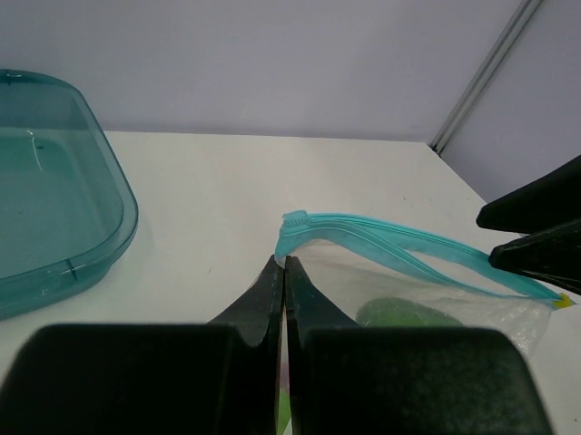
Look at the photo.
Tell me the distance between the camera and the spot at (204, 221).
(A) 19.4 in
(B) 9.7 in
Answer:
A
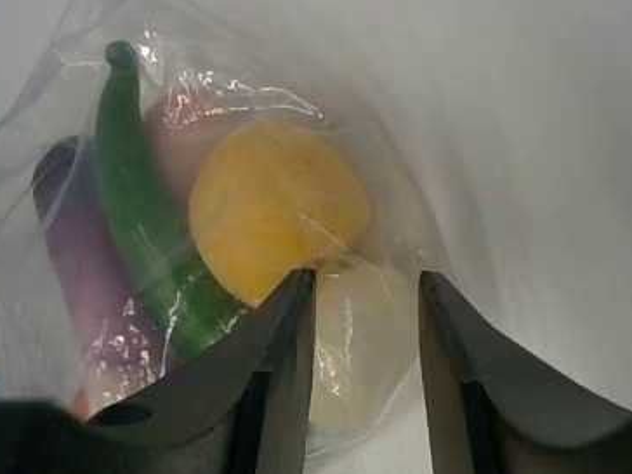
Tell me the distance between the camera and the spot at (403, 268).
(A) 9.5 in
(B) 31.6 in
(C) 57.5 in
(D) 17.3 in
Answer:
A
